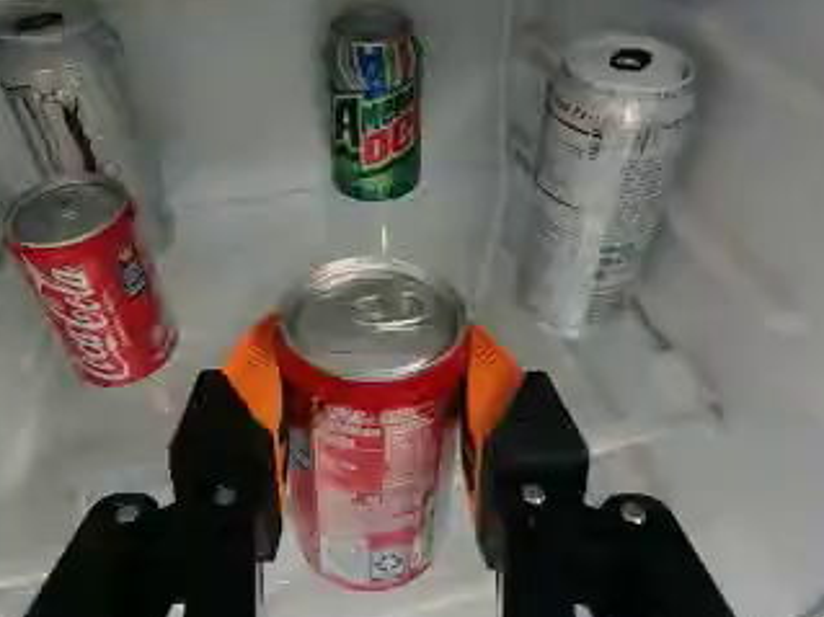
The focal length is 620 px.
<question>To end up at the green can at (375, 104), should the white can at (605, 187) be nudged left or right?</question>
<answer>left</answer>
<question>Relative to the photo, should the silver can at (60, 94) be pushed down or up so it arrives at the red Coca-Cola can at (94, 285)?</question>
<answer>down</answer>
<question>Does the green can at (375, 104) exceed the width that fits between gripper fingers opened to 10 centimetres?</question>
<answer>no</answer>
